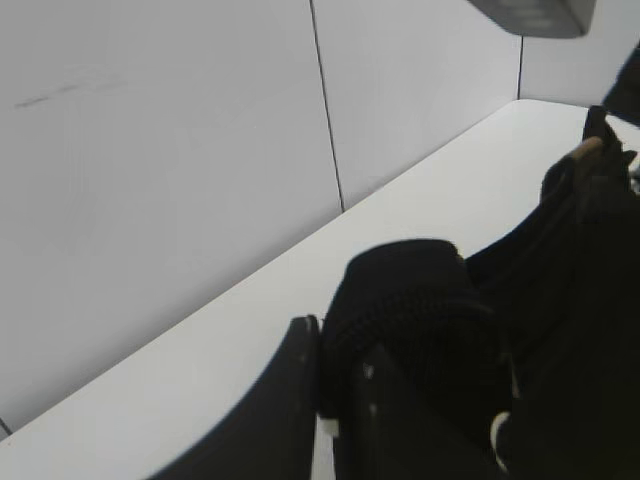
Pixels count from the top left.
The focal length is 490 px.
Does the gap between the lens and the pale panelled wall at 201,120 exceed 100 cm? Return a boolean.
false
Between the spot at 190,443 and the pale panelled wall at 201,120, how far is it? Use centimetres. Digits only.
26.5
Can you estimate how far the spot at 147,249 is from the spot at 11,68? Use centimetres. Digits only.
17.8
Please estimate how far the spot at 112,422 lies from the spot at 58,276. Use centimetres. Digits only.
12.3
From the camera, how far is the spot at 112,422? Use centimetres. Digits only.
38.6
